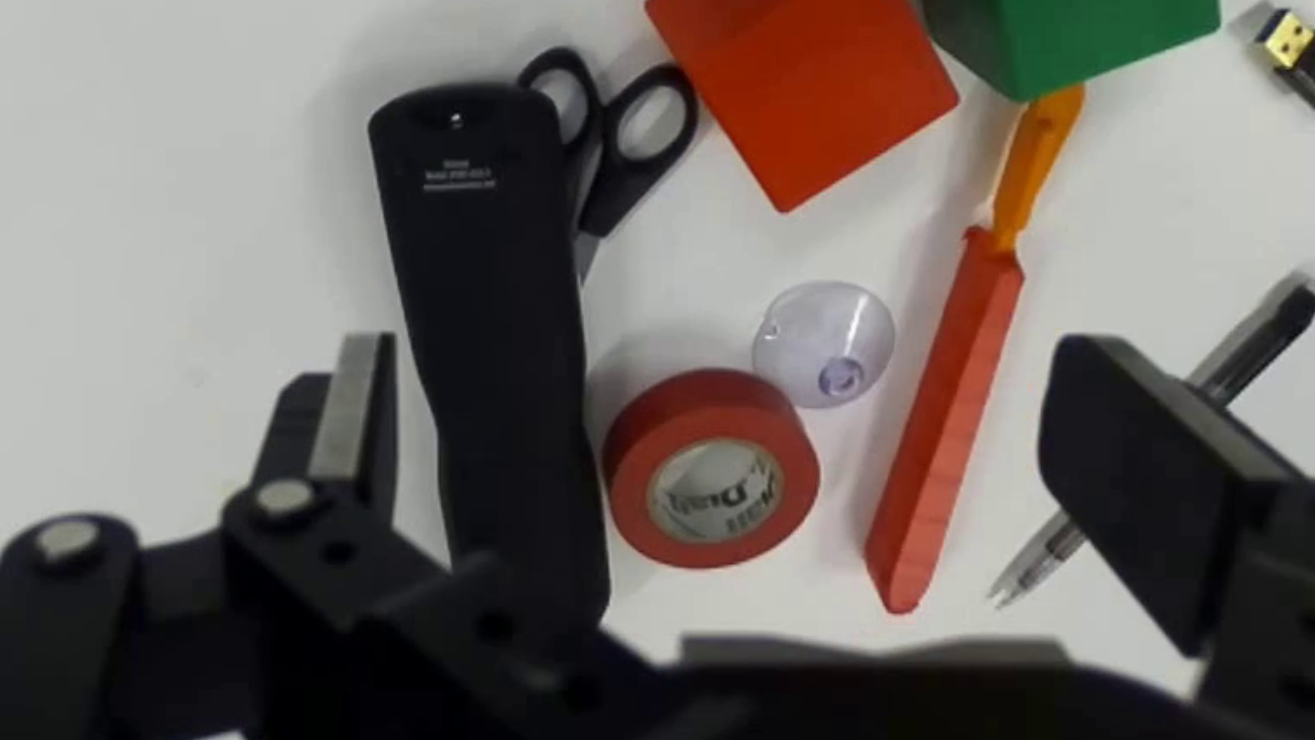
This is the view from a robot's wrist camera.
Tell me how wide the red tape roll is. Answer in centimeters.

6.5

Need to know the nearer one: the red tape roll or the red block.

red block

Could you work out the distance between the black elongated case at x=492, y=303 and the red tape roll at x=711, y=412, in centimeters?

8.3

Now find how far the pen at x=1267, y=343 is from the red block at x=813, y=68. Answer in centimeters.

21.1

